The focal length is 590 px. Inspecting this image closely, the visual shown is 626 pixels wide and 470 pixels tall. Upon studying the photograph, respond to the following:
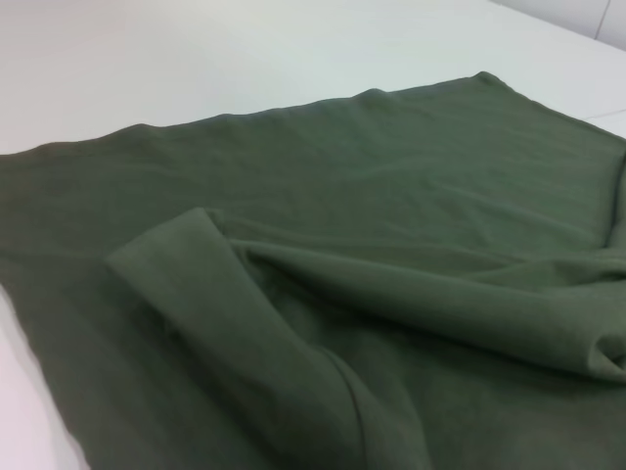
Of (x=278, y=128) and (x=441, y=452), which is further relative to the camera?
(x=278, y=128)

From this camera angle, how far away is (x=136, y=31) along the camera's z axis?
651 mm

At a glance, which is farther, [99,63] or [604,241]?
[99,63]

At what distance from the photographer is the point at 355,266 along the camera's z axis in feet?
1.011

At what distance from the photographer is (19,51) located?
0.562m

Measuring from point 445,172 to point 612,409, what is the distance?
0.224 metres

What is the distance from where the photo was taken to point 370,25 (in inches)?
30.75

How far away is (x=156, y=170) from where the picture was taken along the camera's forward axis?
0.410 m

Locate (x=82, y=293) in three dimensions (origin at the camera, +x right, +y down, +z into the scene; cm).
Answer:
(-11.2, 2.7, 30.0)

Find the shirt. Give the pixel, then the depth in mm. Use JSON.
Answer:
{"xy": [372, 295], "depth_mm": 305}

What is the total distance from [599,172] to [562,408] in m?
0.281

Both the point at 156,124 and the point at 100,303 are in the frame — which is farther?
the point at 156,124

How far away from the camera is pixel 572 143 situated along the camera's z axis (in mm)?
535

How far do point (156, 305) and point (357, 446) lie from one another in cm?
11.8

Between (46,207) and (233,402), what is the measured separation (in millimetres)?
186

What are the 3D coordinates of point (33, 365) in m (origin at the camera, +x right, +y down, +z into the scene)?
(-0.118, 0.055, 0.260)

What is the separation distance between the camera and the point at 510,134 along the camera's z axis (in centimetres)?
53.3

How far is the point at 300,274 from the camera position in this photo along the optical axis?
0.311m
